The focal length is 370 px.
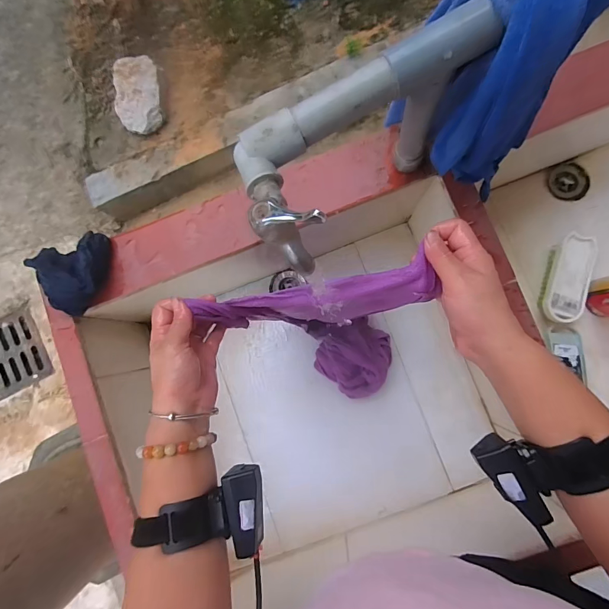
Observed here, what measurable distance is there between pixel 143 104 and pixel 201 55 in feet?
1.01

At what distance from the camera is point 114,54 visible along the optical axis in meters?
1.47

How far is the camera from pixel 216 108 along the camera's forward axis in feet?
4.59

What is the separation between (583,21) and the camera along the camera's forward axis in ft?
0.85

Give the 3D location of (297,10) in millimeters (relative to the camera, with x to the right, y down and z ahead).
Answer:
(-27, -1077, 1342)

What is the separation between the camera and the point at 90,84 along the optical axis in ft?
4.76

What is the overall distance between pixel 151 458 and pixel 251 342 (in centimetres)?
34.0

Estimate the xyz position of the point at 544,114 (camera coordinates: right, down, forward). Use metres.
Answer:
(0.295, -0.234, 0.451)

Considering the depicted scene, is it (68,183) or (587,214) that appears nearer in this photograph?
(587,214)

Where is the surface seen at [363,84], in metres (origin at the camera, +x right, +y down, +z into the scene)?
(0.046, -0.168, 0.281)

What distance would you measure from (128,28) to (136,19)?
51 mm

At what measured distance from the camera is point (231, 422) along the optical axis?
0.62 meters

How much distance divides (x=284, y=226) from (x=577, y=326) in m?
0.58

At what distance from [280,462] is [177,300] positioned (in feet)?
1.26

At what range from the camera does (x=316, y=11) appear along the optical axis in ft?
4.50

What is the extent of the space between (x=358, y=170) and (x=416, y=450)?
46.0cm

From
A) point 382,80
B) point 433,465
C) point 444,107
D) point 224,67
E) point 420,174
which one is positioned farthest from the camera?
point 224,67

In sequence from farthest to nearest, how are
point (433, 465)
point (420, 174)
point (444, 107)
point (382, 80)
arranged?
point (433, 465) > point (420, 174) > point (444, 107) > point (382, 80)

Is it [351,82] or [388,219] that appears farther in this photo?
[388,219]

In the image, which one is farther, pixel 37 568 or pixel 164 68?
pixel 164 68

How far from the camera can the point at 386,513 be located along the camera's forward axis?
0.60 metres

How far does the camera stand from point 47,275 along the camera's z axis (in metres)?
0.46

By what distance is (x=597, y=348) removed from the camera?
0.59 meters
